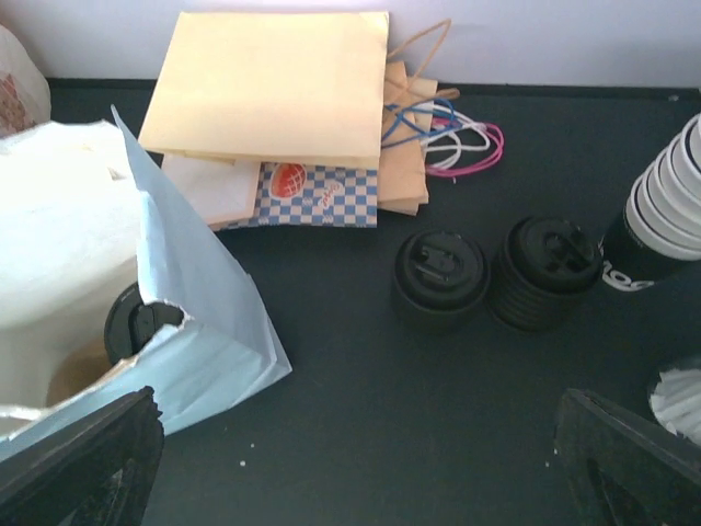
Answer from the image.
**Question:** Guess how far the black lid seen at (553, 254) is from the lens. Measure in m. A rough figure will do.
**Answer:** 0.37m.

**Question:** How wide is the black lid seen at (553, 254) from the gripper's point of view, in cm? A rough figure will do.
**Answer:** 8cm.

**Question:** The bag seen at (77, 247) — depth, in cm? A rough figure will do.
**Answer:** 31cm.

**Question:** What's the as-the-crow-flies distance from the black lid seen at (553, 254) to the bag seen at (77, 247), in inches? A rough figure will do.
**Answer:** 15in.

